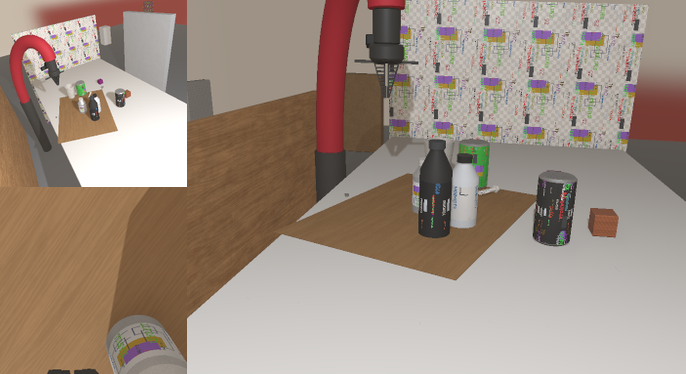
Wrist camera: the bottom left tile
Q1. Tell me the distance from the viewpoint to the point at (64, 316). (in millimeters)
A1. 355 mm

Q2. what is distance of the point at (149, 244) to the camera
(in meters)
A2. 0.342 m

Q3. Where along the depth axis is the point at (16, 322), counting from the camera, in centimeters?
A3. 35.0 cm

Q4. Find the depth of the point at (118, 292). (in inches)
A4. 13.9 in

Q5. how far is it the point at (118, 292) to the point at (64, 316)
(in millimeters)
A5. 51 mm

